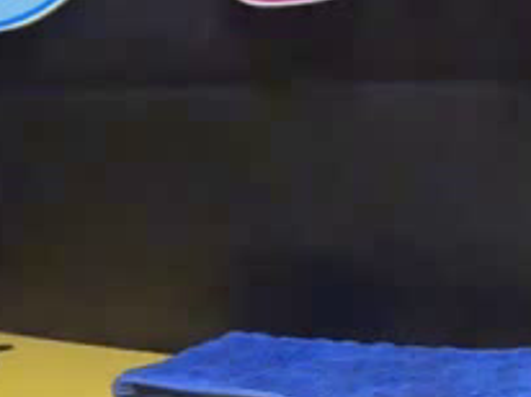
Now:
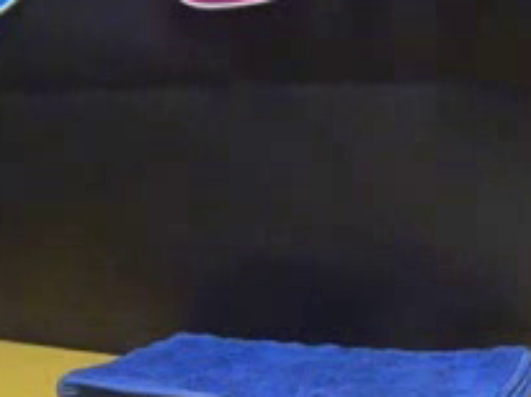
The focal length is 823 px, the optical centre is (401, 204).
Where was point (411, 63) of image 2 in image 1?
[470, 62]
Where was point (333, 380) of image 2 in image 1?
[393, 378]
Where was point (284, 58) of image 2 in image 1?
[342, 56]
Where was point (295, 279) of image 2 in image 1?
[352, 277]
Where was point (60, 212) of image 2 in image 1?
[113, 210]
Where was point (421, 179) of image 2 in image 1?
[481, 177]
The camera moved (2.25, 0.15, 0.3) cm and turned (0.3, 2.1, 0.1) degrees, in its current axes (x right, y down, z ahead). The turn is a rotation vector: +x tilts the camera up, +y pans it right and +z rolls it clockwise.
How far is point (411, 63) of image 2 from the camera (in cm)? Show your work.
Same point in image 1: (470, 62)
Lens distortion: too large to triangulate
Estimated depth ≈ 61.3 cm
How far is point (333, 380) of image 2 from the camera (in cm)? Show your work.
Same point in image 1: (393, 378)
Lens distortion: too large to triangulate
Estimated depth ≈ 61.0 cm
